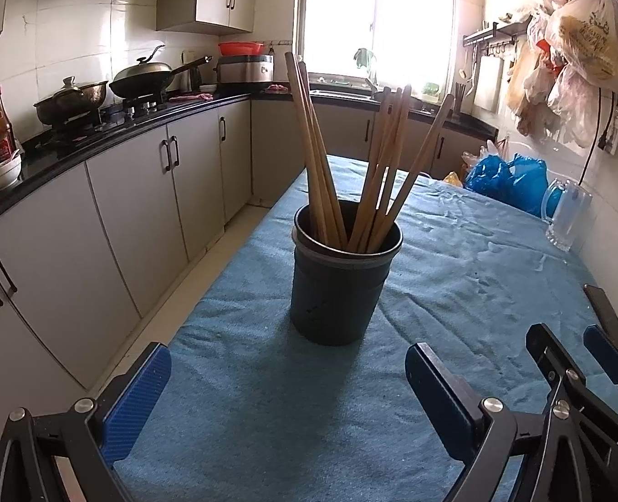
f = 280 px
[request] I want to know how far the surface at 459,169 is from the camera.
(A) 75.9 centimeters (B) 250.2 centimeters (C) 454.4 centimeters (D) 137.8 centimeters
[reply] D
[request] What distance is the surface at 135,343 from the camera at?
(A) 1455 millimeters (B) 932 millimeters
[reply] B
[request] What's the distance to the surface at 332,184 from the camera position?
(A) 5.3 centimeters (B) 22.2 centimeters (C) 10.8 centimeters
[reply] B
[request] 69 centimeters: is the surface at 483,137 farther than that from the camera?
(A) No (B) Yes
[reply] B
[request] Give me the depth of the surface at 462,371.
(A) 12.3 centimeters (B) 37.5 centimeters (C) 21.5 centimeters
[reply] C
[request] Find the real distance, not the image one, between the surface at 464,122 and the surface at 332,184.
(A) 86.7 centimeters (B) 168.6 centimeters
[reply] B
